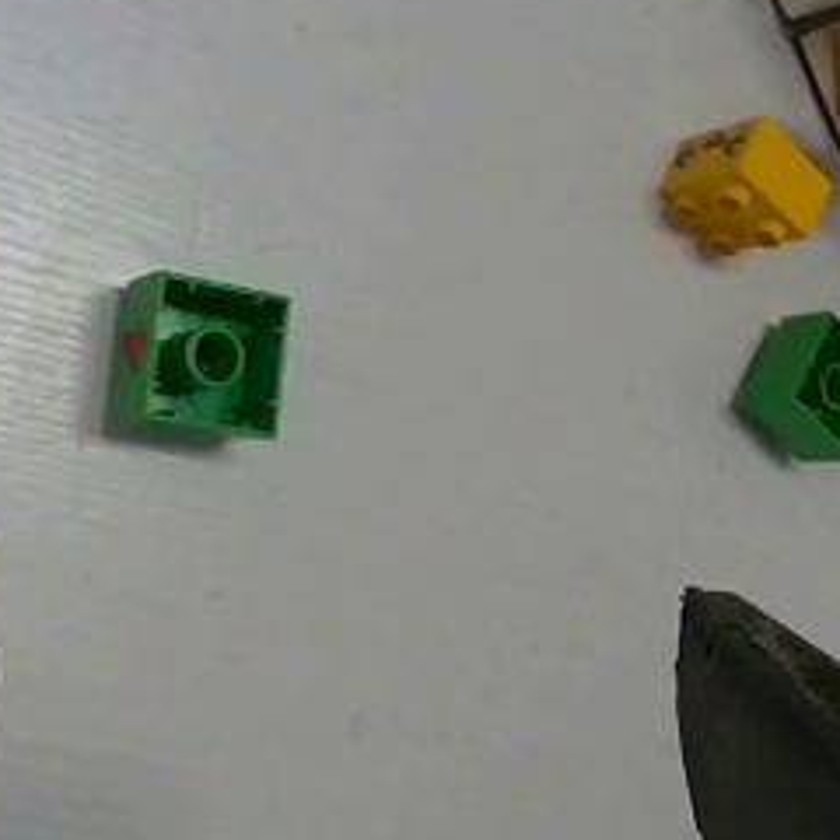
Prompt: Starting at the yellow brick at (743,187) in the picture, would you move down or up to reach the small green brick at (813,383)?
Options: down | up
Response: down

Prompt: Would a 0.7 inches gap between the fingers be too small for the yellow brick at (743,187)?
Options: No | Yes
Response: Yes

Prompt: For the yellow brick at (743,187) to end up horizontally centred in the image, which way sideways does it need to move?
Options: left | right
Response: left

